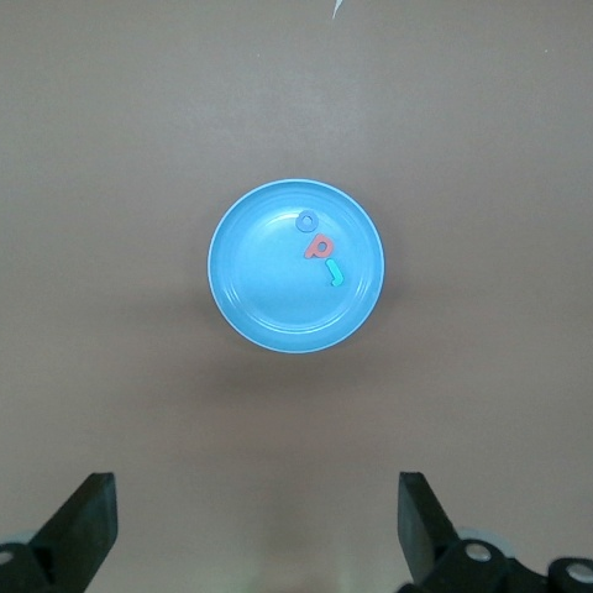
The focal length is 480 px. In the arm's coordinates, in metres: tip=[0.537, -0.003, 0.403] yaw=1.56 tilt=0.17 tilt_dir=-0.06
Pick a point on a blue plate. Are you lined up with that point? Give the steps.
Blue plate: pixel (294, 252)
Going straight down, the gripper lands at: (282, 268)
Error right in the picture ≈ 0.014 m
Error up in the picture ≈ 0.017 m
Picture right, in the arm's axes = (cos(yaw), sin(yaw)) = (cos(1.56), sin(1.56)) = (0.011, 1.000)
Picture up, in the arm's axes = (-sin(yaw), cos(yaw)) = (-1.000, 0.011)
Move = error right · picture right + error up · picture up = 0.014 · (0.011, 1.000) + 0.017 · (-1.000, 0.011) = (-0.017, 0.014) m
Target = tip + move = (0.537, -0.003) + (-0.017, 0.014) = (0.520, 0.011) m
Length of the move = √((-0.017)² + 0.014²) = 0.022 m
Lined up (within 0.02 m)? 0.022 ≥ 0.02, so no
